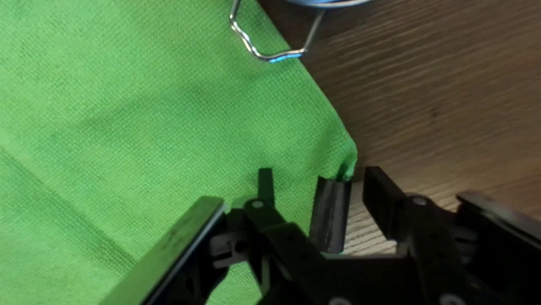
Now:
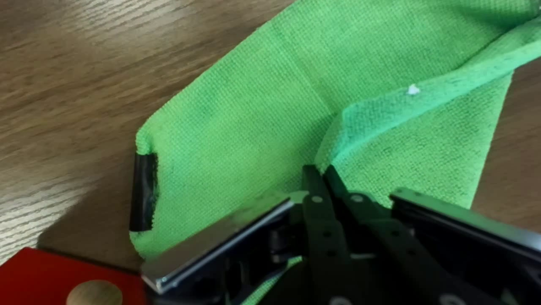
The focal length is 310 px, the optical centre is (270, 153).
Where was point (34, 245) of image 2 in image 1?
out of view
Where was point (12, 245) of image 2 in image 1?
out of view
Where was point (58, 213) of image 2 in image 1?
out of view
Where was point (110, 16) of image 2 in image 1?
out of view
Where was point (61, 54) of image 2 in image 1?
out of view
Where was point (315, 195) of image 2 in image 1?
on the gripper
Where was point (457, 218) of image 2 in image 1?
on the gripper
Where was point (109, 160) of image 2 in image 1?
out of view
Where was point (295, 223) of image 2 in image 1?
on the gripper
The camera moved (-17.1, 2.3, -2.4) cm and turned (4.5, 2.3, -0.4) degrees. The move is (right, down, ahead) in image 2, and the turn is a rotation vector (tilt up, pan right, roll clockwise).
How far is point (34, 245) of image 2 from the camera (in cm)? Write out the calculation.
Match in image 1: out of view, so can't triangulate
Estimated depth ≈ 19.8 cm
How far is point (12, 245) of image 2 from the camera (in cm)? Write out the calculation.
Match in image 1: out of view, so can't triangulate
Estimated depth ≈ 19.7 cm
